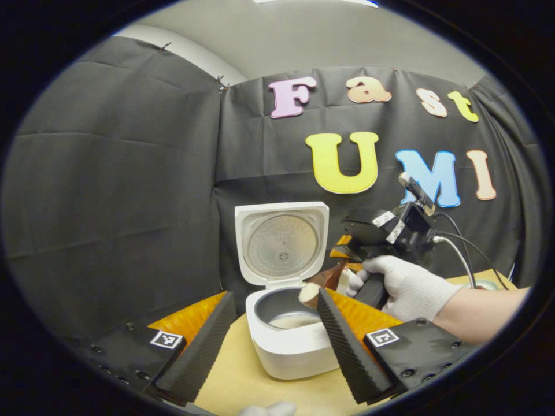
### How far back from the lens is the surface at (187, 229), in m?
about 0.80 m

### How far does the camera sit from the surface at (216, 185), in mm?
about 1015 mm

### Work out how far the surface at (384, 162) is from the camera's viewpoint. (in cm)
about 75 cm

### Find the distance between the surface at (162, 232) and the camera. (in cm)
about 68 cm

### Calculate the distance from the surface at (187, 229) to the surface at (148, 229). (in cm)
about 21 cm

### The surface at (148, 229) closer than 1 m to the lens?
yes

